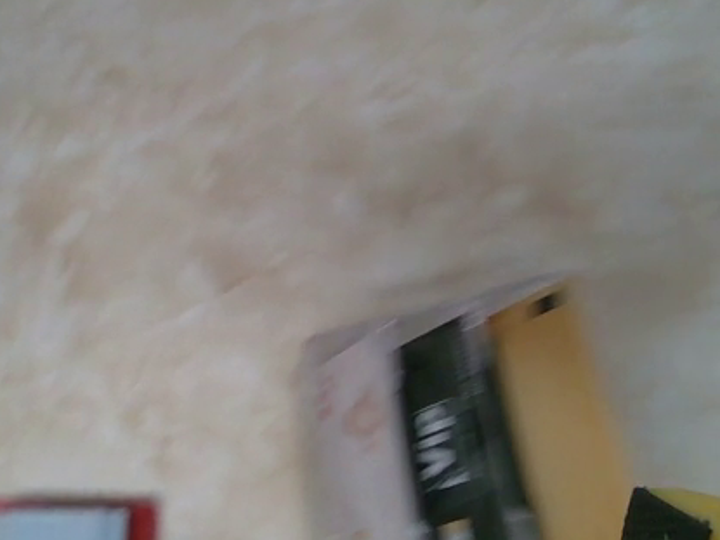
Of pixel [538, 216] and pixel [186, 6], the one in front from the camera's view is pixel [538, 216].
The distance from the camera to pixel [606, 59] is 0.360 metres.
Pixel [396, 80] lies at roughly 0.376 metres from the camera.
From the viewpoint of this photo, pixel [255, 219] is 0.355 metres away.
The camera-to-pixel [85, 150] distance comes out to 0.395 metres.
